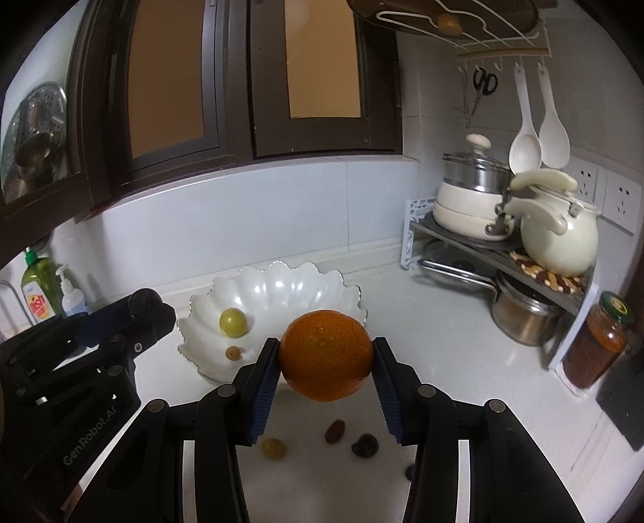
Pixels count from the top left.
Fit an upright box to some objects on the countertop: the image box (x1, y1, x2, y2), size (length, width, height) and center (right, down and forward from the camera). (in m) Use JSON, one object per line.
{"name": "dark dried fruit", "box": [351, 434, 379, 458], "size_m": [0.025, 0.021, 0.021], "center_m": [0.047, 0.198, 0.205]}

